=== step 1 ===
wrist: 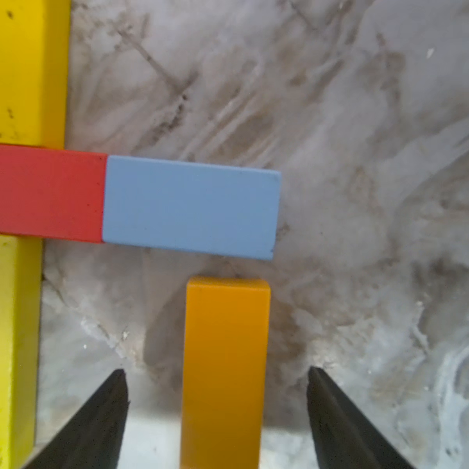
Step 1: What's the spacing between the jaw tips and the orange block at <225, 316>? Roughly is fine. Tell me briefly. 1 in from the fingertips.
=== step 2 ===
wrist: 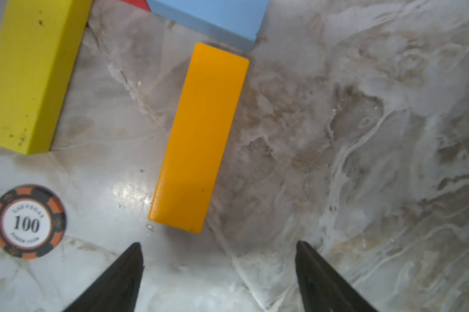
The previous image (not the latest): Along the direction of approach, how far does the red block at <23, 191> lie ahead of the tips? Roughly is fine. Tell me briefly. 1 in from the fingertips.
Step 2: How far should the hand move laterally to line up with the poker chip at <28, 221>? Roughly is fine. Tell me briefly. Estimate: 4 in left.
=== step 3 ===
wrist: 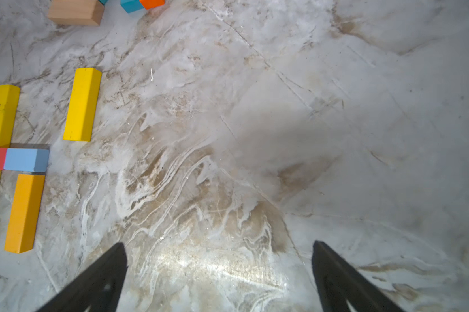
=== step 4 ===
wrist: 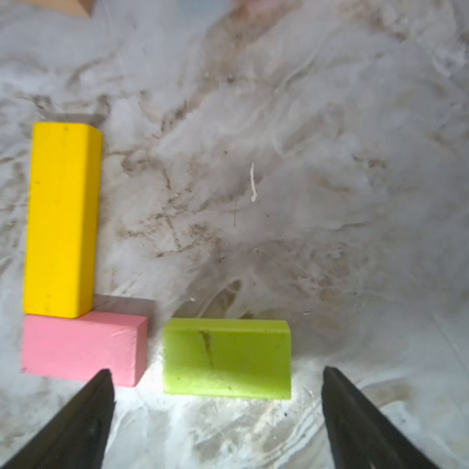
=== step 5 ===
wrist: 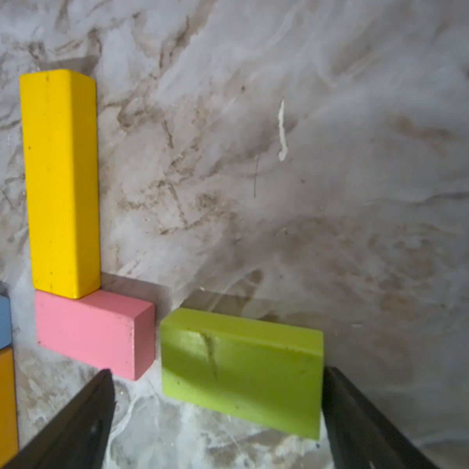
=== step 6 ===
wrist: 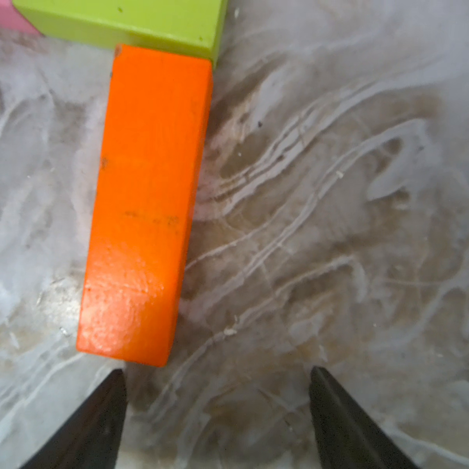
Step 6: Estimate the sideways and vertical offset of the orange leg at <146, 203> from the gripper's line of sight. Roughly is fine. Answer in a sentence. Shift 1 in left and 2 in up.
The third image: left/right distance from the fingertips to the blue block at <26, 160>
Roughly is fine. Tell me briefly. Looks like 10 in left.
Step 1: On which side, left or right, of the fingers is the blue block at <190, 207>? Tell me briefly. Confirmed: left.
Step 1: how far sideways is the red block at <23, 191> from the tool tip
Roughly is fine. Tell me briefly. For the red block at <23, 191>: 3 in left.
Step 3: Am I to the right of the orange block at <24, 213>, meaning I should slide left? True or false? true
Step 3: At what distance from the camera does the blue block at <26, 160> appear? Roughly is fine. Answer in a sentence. It's roughly 10 in from the lens.
